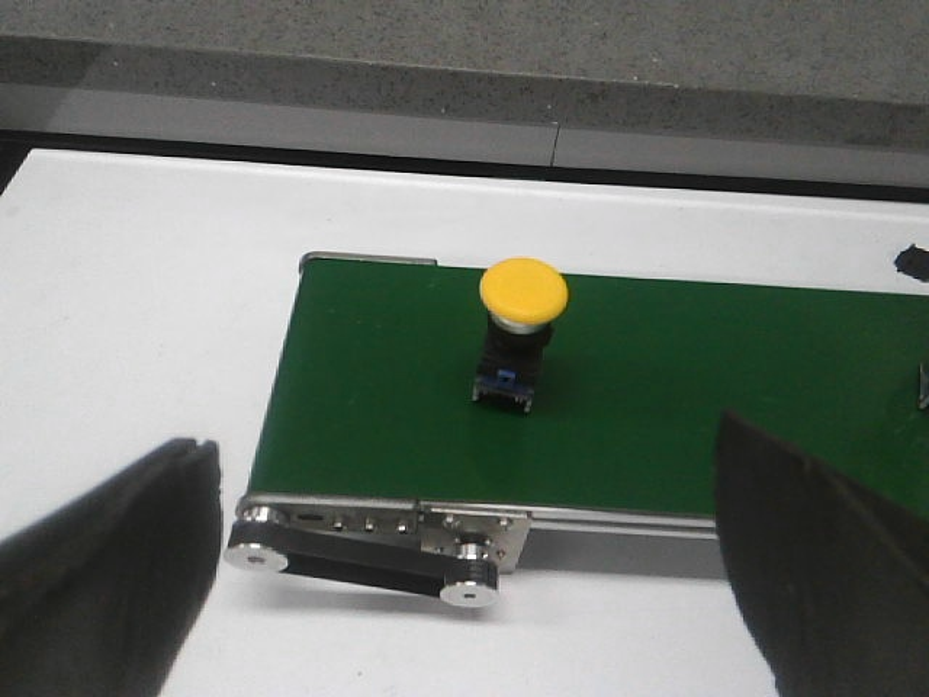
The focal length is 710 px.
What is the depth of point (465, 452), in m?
0.336
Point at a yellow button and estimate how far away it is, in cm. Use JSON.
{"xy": [524, 291], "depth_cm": 30.7}
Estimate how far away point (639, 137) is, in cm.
54.9
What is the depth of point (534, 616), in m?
0.356
